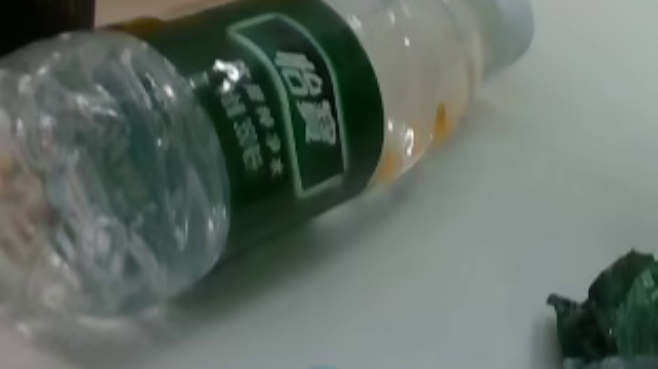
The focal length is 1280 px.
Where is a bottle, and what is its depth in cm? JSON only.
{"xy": [131, 152], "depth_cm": 25.0}
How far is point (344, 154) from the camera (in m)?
0.297
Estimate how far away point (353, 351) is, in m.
0.297
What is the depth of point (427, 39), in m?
0.329
